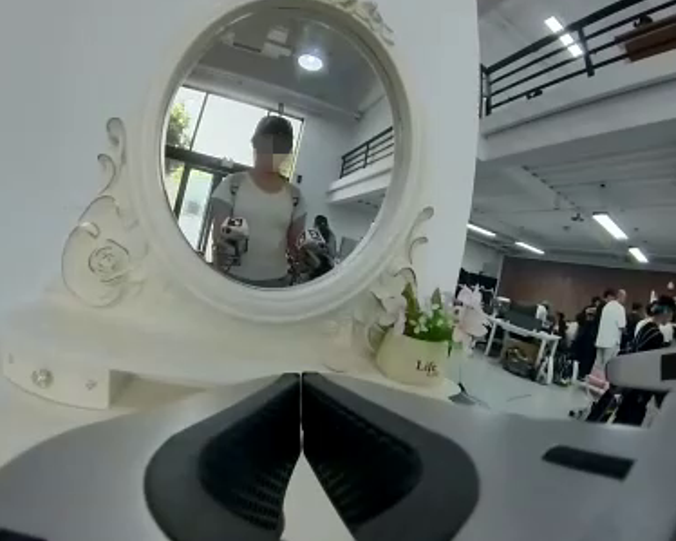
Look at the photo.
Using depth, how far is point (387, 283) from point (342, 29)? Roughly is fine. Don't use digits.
twenty-one inches

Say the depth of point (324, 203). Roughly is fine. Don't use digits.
twenty inches

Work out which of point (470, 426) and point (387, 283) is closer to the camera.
point (470, 426)

